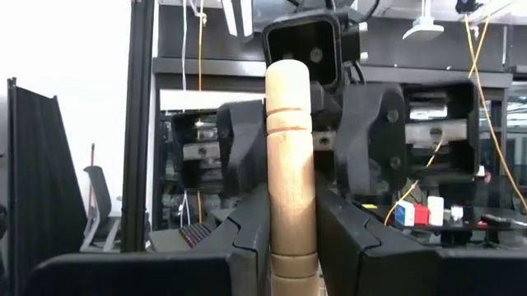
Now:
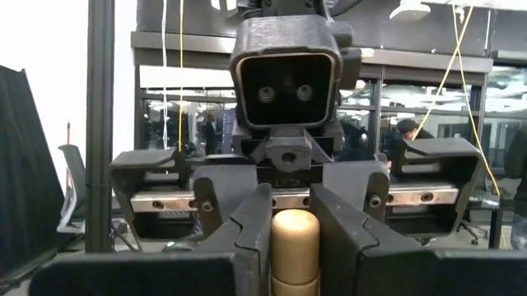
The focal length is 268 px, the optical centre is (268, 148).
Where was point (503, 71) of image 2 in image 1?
[524, 85]
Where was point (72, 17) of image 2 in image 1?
[100, 47]
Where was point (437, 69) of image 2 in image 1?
hidden
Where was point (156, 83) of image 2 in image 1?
[175, 106]
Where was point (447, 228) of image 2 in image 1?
moved
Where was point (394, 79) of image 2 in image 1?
hidden
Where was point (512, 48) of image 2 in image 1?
out of view
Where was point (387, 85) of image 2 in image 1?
hidden
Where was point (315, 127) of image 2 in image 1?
moved
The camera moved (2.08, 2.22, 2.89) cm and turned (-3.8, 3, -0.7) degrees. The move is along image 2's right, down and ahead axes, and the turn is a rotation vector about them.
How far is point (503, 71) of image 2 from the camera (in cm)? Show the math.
Match in image 1: (524, 85)
Lens distortion: small
With the camera's turn undone = (524, 85) rotated by (3.8, -3, 0.7) degrees = (503, 72)
Parallax in y = 72 − 71 = 1 px, too small to triangulate
Estimated depth ≈ 318.7 cm
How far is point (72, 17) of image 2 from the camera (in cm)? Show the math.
Match in image 1: (100, 47)
Lens distortion: small
With the camera's turn undone = (100, 47) rotated by (3.8, -3, 0.7) degrees = (76, 20)
Parallax in x = 76 − 72 = 4 px, too small to triangulate
Estimated depth ≈ 273.1 cm
